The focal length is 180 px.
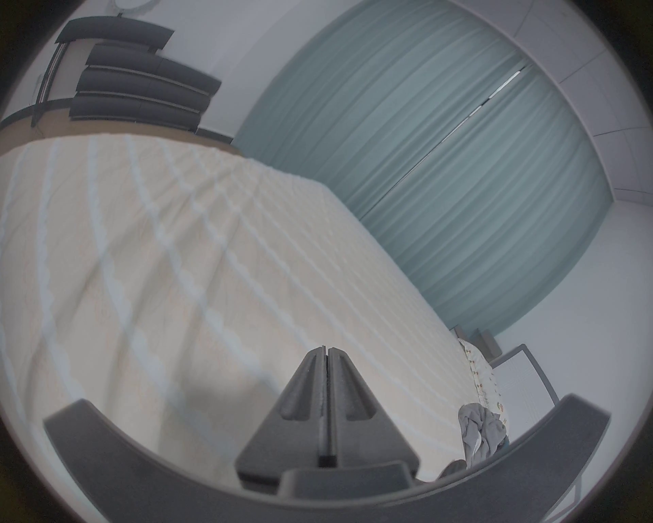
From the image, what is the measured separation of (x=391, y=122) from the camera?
1065 mm

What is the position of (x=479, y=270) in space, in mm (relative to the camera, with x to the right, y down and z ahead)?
(1212, 74, 1118)

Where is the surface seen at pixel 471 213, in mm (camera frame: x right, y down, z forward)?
(1072, -349, 1044)

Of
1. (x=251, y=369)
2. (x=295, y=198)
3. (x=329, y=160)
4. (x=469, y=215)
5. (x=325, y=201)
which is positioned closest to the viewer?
(x=251, y=369)

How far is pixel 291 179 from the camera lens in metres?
0.686

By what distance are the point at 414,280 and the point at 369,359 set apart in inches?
47.88

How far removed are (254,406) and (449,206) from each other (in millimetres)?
1467

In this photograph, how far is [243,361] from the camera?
0.149 m

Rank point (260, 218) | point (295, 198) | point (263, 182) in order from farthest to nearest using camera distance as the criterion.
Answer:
point (295, 198)
point (263, 182)
point (260, 218)

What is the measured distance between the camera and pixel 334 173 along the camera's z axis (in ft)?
4.348

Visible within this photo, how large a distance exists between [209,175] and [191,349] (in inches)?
12.91

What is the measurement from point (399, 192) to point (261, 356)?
1.343 metres

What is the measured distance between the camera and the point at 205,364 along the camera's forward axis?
12.2 centimetres

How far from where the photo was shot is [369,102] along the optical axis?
1.067 meters

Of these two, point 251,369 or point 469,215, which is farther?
point 469,215

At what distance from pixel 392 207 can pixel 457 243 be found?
0.577 metres

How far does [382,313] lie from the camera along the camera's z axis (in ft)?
1.457

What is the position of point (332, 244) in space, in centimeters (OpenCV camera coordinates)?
(1.9, -4.7, 51.0)

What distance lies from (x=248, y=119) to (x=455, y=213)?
215.6cm

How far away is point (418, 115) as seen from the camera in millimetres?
981

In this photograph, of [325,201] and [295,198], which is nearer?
[295,198]

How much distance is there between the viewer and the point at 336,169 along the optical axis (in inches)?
51.56

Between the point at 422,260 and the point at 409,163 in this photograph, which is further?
the point at 422,260
